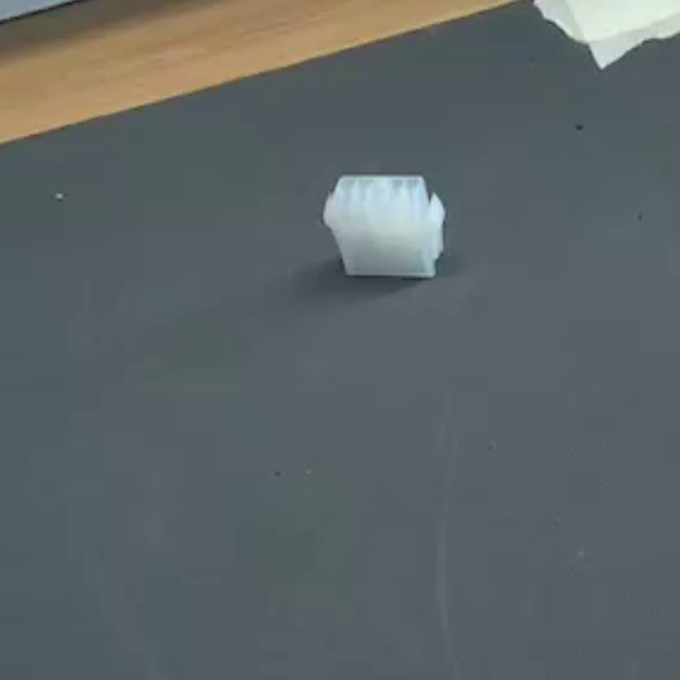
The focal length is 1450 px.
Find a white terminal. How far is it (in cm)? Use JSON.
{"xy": [389, 226], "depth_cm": 36.7}
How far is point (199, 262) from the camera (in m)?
0.40
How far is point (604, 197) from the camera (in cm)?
38.4
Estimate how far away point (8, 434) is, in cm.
37.0
